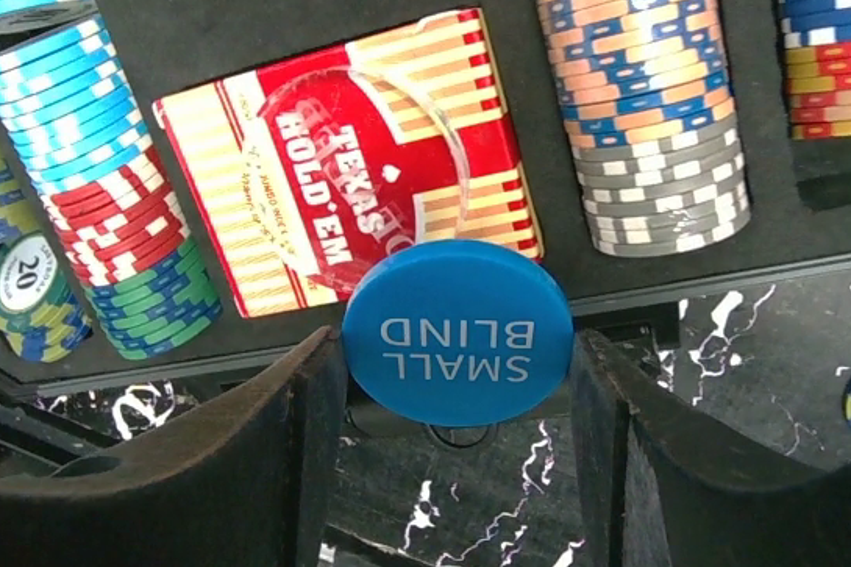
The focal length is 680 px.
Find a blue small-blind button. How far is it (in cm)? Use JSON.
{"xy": [456, 313], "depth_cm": 14.0}
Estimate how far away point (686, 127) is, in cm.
14.8
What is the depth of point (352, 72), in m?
0.159
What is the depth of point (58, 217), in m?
0.189
